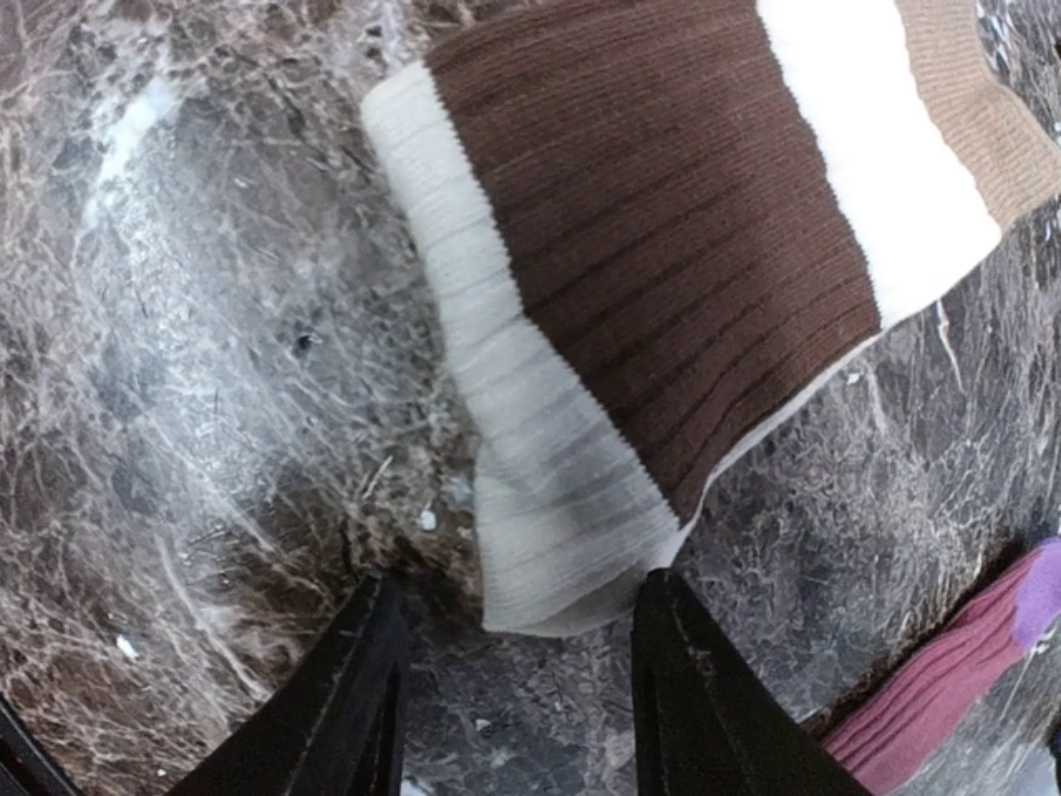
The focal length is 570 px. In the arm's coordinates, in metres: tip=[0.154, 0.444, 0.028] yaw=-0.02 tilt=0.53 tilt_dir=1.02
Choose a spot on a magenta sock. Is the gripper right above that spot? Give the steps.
Magenta sock: at (882, 745)
Going straight down, the gripper lands at: (514, 589)
Gap right in the image ≈ 0.127 m
Gap up in the image ≈ -0.090 m
Image right, in the arm's axes = (cos(yaw), sin(yaw)) = (cos(-0.02), sin(-0.02)) = (1.000, -0.020)
Image up, in the arm's axes = (-sin(yaw), cos(yaw)) = (0.020, 1.000)
Move = gap right · image right + gap up · image up = 0.127 · (1.000, -0.020) + (-0.090) · (0.020, 1.000) = (0.125, -0.093) m
New position = tip + move = (0.154, 0.444) + (0.125, -0.093) = (0.279, 0.351) m
Length of the move = √(0.125² + (-0.093)²) = 0.156 m
Lined up (within 0.02 m)? 0.156 ≥ 0.02, so no
